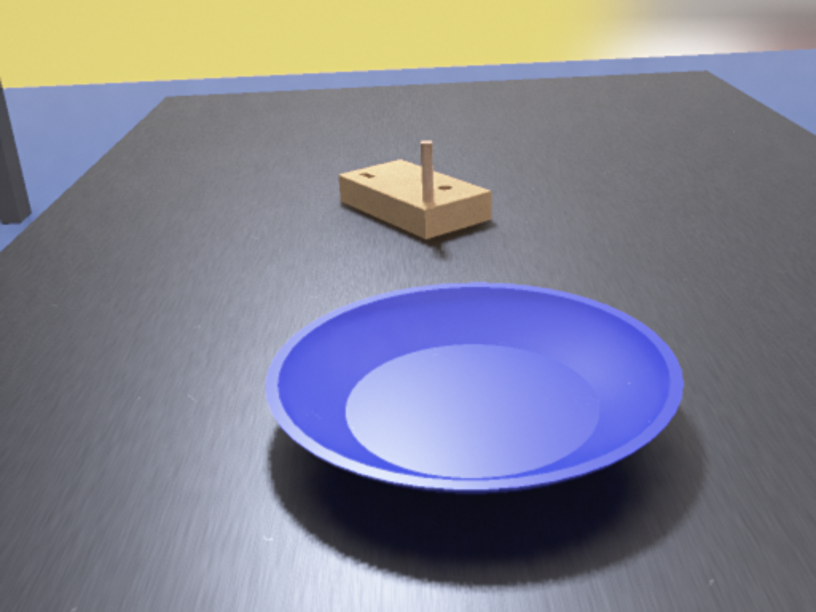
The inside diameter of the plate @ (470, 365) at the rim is 0.150 metres.
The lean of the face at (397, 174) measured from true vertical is 90 deg.
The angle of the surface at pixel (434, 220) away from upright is 0 deg.
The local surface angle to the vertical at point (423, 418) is 90 deg.
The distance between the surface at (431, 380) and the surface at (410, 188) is 0.214 metres.
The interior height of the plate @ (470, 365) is 0.017 metres.
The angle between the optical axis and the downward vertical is 65 deg.
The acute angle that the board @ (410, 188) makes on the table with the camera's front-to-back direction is 34 deg.
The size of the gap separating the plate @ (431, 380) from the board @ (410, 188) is 0.114 metres.
